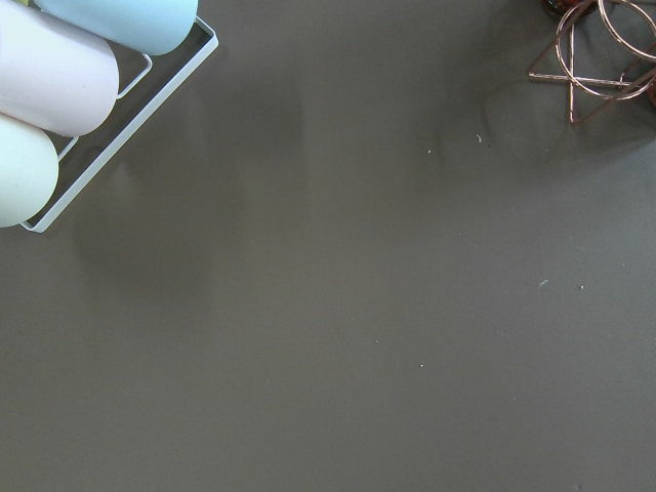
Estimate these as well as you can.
Q: Checking: how far is the spot at pixel (99, 475) from the spot at pixel (13, 191), in cm? Round it.
A: 23
Q: Could you figure out which of the spot at pixel (13, 191) and the spot at pixel (215, 37) is farther away?
A: spot at pixel (215, 37)
Q: Which is farther out, the spot at pixel (30, 205) or the spot at pixel (99, 475)?
A: spot at pixel (99, 475)
Q: The spot at pixel (256, 33) — depth, in cm? Round it.
A: 43
Q: Depth to the spot at pixel (383, 418), please. Measure in cm. Round it.
A: 39
Q: how far the spot at pixel (438, 387) from the spot at pixel (383, 418)
Measure in cm. Round it.
A: 5
